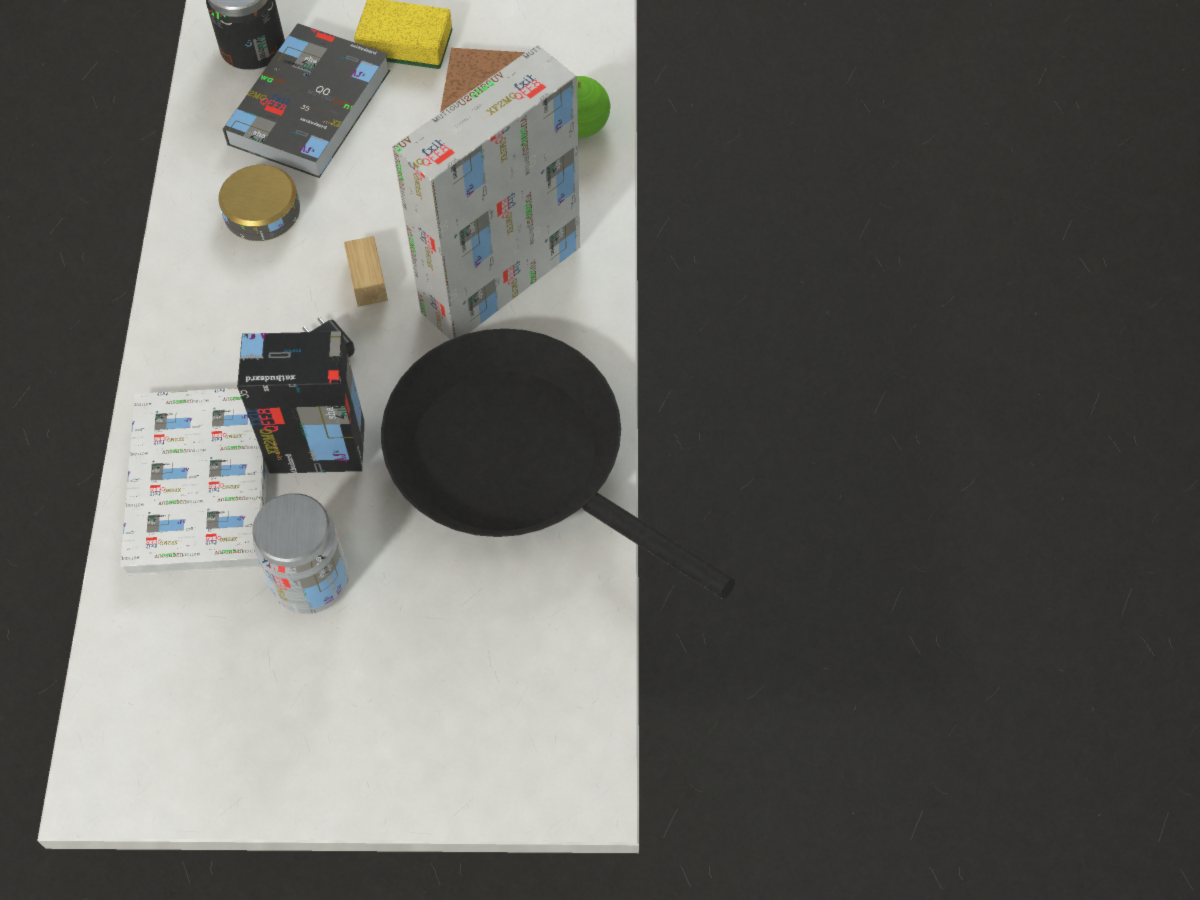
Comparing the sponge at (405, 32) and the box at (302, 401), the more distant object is the sponge.
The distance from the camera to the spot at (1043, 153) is 2.6 m.
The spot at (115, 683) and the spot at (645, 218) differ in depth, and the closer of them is the spot at (115, 683).
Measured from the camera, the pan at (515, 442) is 1.7 m away.
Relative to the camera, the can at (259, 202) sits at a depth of 1.8 m.
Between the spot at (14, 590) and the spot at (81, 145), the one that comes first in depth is the spot at (14, 590).
